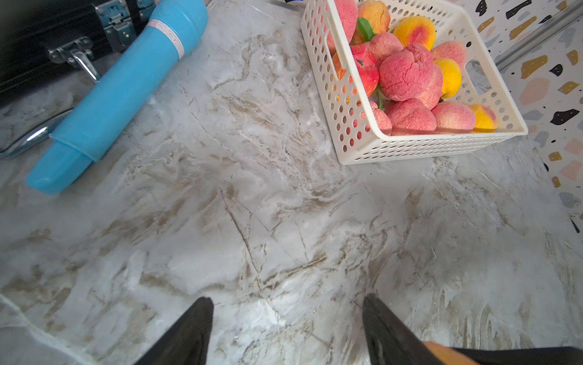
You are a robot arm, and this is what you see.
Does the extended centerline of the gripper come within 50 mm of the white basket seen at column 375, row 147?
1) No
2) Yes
1
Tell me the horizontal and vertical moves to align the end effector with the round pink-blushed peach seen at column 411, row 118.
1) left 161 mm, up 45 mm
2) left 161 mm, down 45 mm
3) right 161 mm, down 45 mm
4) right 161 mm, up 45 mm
4
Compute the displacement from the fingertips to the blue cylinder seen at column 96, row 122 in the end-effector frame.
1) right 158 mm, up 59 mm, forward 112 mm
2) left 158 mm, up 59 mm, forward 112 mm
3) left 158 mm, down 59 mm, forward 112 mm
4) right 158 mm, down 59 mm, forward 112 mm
2
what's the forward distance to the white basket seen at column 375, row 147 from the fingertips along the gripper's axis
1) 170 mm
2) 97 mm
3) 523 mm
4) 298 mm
1
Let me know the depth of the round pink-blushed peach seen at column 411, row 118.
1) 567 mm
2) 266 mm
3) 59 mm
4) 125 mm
2
